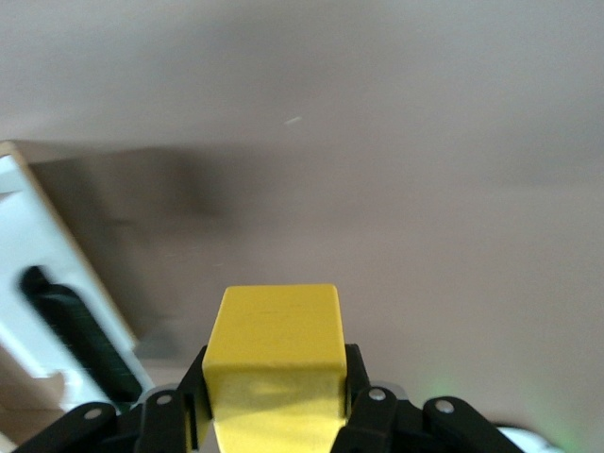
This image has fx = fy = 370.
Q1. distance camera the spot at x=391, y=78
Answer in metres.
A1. about 0.323 m

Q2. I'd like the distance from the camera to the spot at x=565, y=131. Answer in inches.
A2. about 12.8 in

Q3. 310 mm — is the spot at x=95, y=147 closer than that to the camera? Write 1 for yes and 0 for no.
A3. 0

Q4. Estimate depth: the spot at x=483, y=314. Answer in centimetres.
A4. about 46.0 cm

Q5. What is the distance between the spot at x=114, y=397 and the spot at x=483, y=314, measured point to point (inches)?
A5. about 19.2 in

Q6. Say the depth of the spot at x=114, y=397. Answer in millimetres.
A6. about 470 mm

